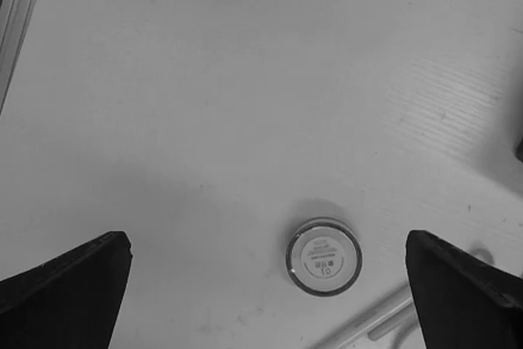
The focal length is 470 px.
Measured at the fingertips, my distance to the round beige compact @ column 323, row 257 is 234 mm.
